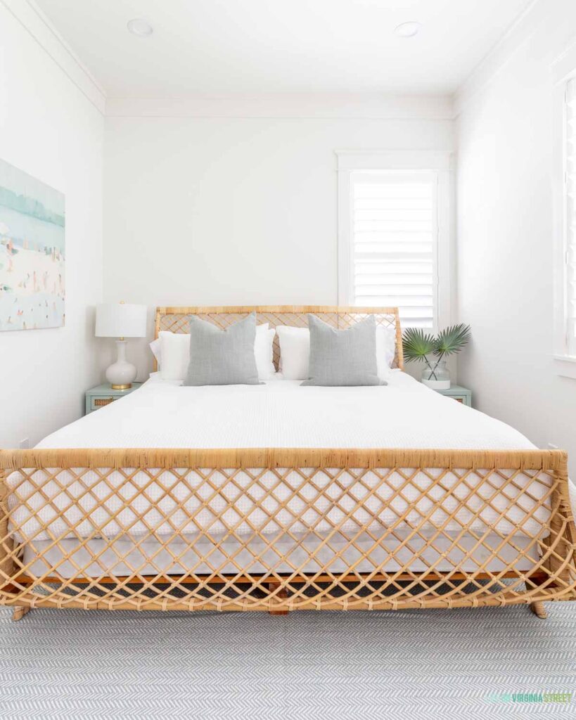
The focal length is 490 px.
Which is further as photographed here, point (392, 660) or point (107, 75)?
point (107, 75)

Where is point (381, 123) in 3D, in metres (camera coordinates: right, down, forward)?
(0.71, -1.79, 3.69)

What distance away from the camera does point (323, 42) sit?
294cm

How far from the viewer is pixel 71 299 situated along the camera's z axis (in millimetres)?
3158

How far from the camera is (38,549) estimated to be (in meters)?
1.47

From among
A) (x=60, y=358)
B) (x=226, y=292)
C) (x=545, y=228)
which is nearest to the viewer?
(x=545, y=228)

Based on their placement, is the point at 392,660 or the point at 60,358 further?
the point at 60,358

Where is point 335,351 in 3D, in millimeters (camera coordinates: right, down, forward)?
(277, -51, 2826)

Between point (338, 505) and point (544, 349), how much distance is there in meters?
1.71

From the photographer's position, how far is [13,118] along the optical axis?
8.05 feet

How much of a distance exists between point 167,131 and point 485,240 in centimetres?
243

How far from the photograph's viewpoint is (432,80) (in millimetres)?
3422

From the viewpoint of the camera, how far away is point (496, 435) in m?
1.62

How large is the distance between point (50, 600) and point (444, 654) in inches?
46.7

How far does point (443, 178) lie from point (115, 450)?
3287mm

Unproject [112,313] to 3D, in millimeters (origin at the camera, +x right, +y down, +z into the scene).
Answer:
(-1173, -312, 3256)

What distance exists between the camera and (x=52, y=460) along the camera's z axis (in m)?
1.42

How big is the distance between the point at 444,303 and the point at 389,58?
5.63 feet

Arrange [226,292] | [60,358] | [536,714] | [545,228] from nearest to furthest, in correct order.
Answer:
1. [536,714]
2. [545,228]
3. [60,358]
4. [226,292]

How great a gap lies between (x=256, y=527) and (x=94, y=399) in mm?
2186

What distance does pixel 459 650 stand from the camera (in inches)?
59.6

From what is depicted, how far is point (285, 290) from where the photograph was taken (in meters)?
3.71
